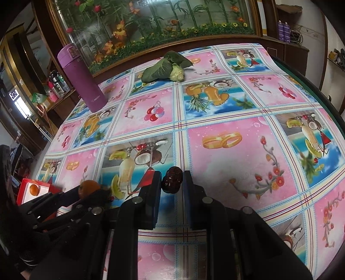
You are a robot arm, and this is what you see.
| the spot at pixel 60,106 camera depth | 114 cm |
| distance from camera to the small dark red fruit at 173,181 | 12 cm |
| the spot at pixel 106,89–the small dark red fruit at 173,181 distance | 45 cm |
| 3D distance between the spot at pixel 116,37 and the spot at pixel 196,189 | 132 cm |
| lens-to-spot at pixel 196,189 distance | 9 cm |
